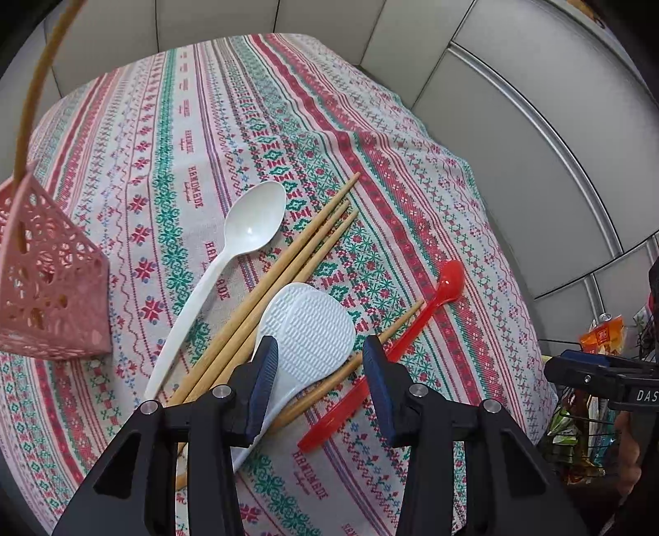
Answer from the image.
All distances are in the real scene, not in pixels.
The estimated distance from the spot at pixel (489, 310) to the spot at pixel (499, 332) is 2.4 cm.
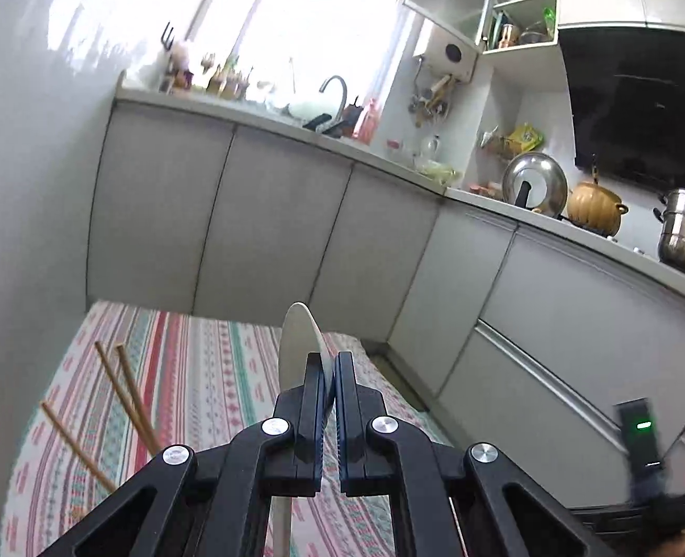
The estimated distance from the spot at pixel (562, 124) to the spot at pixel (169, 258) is 183.6 cm.
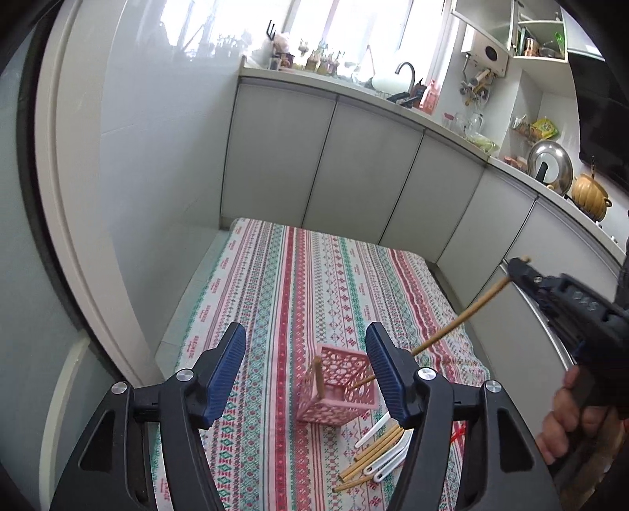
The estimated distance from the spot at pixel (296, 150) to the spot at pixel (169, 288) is 72.0 cm.
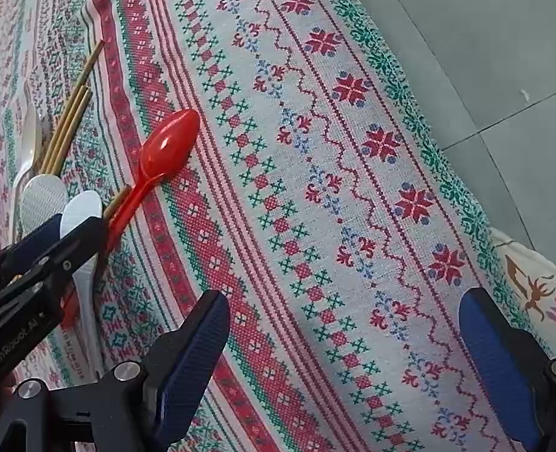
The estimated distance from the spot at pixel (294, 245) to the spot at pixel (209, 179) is 5.6 cm.
